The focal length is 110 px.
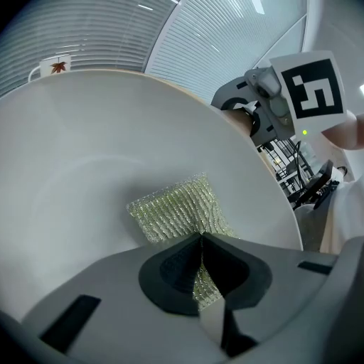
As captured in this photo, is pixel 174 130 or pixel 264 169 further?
pixel 174 130

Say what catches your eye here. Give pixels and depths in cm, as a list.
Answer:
- scrubber (177,210): 11.9 cm

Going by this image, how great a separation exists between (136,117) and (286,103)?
188mm

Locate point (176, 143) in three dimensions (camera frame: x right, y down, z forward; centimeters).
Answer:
(-0.7, -4.7, 13.0)

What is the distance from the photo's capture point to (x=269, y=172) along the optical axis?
86 mm

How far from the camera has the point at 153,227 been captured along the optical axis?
0.111 m

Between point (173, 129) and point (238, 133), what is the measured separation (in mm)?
78

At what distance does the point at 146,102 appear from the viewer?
11.3 cm

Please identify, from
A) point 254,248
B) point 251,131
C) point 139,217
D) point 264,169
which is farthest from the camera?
point 251,131

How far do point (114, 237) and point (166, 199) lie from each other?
67 millimetres

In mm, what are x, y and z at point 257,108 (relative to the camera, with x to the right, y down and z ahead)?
(104, -108, 111)

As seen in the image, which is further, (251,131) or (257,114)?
(251,131)

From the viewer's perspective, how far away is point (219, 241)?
7.7 cm

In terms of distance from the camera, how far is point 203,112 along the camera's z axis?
0.109 meters

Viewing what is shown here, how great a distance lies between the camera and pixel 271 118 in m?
0.103

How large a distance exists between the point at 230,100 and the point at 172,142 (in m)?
0.109

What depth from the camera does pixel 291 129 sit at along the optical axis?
9.2 cm

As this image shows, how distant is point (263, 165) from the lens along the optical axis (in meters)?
0.090
